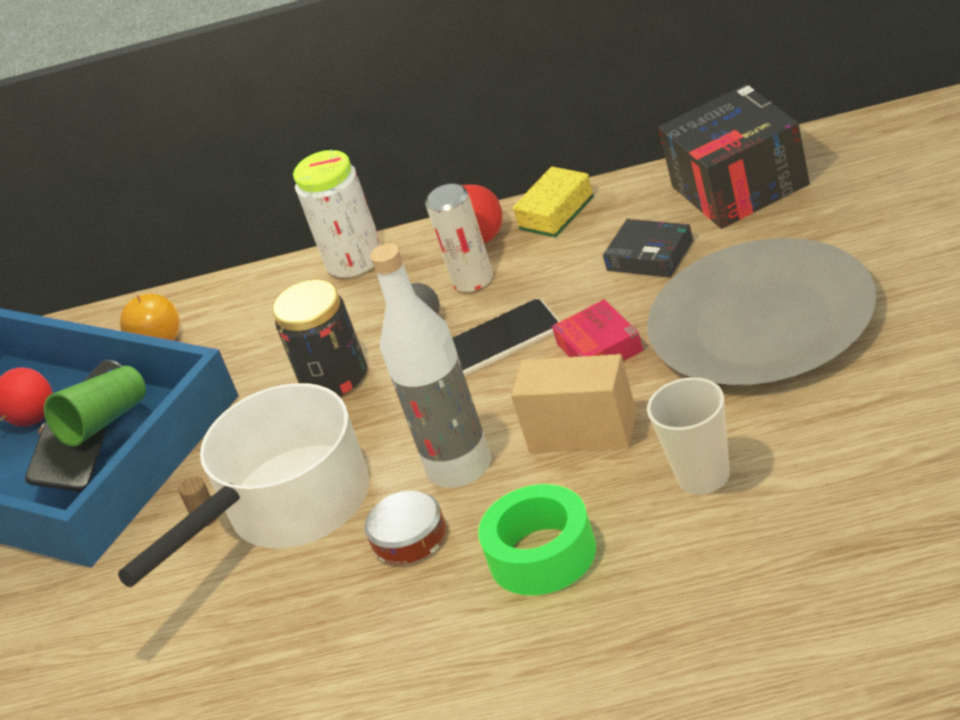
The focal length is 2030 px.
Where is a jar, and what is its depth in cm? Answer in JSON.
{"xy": [337, 213], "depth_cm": 253.9}
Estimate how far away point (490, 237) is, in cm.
256.4
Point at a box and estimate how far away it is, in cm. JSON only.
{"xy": [648, 247], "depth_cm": 245.0}
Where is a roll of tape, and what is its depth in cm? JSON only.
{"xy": [545, 559], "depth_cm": 205.2}
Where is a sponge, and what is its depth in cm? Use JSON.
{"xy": [553, 202], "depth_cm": 255.5}
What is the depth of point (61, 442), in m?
2.389
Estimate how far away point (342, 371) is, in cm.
239.8
